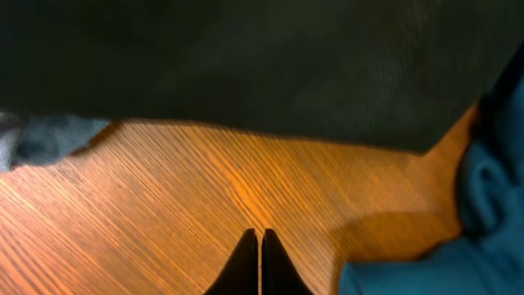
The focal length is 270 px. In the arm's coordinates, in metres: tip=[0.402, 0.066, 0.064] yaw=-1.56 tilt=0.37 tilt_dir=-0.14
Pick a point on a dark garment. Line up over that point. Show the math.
Dark garment: at (354, 70)
Going straight down, the gripper lands at: (254, 190)
Error right in the image ~ 0.035 m
Error up in the image ~ 0.062 m
Image right, in the arm's axes = (cos(yaw), sin(yaw)) = (cos(-1.56), sin(-1.56)) = (0.011, -1.000)
Image up, in the arm's axes = (-sin(yaw), cos(yaw)) = (1.000, 0.011)
Move = error right * image right + error up * image up = 0.035 * (0.011, -1.000) + 0.062 * (1.000, 0.011) = (0.062, -0.034) m
Goal = tip + move = (0.402, 0.066) + (0.062, -0.034) = (0.464, 0.032) m
Length of the move = sqrt(0.062**2 + (-0.034)**2) = 0.071 m
Lined up already (within 0.02 m)? 0.071 >= 0.02, so no
